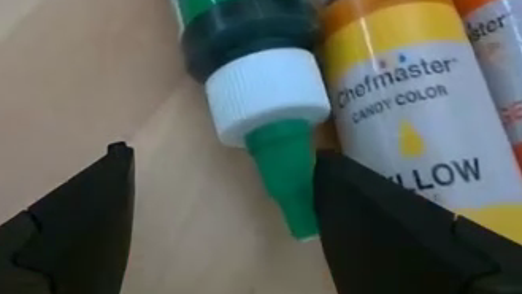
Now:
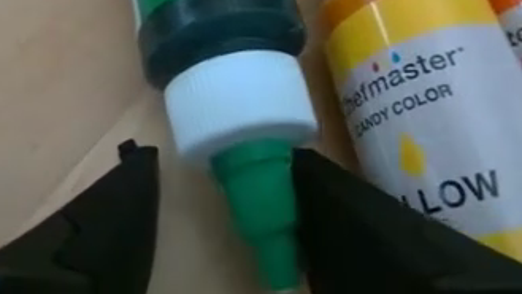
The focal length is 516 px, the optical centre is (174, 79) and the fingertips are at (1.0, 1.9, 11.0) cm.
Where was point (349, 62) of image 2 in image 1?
[348, 63]
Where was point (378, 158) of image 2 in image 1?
[377, 140]
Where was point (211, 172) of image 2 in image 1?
[245, 146]
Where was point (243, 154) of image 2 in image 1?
[271, 132]
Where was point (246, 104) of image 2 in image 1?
[273, 92]
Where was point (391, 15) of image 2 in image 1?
[375, 29]
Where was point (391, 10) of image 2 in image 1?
[375, 25]
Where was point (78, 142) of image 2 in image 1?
[131, 122]
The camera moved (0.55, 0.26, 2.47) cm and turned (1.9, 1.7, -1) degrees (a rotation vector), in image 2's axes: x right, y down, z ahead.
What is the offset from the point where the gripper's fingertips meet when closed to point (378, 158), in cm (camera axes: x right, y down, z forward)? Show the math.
In image 1: (377, 140)
Lens distortion: small
Corrected for the turn = (377, 140) rotated by (-1.9, -1.7, 1) degrees = (359, 160)
Shift in x = 359 - 378 = -19 px
Pixels from centre = 359 - 174 = 185 px
Depth = (focal length * move right - pixels from centre * move ahead) / shift = (516 * 0.55 - 185 * 2.47) / (-19) = (283.8 - 456.95) / (-19) = -173.15 / (-19) = 9.1 cm
Right of the camera = (x - centre x) * depth / focal length = (378 - 174) * 9.1 / 516 = 3.6 cm
Down from the camera = (y - centre y) * depth / focal length = (158 - 79) * 9.1 / 516 = 1.4 cm
From the fingertips = (right, down, depth) - fingertips = (3.6, 1.4, 9.1) - (1.0, 1.9, 11.0) = (2.6, -0.5, -1.9) cm
If I closed now, would that point be between the fingertips? maybe
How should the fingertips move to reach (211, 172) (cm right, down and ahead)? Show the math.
In image 1: (245, 146)
Lens distortion: small, but the point shifts too little to triangulate reliably
Depth by eye ~ 10.1 cm
Right of the camera = (x - centre x) * depth / focal length = (211 - 174) * 10.1 / 516 = 0.7 cm
Down from the camera = (y - centre y) * depth / focal length = (172 - 79) * 10.1 / 516 = 1.8 cm
From the fingertips = (right, down, depth) - fingertips = (0.7, 1.8, 10.1) - (1.0, 1.9, 11.0) = (-0.3, -0.1, -0.9) cm
If I closed now, would that point be between the fingertips? yes
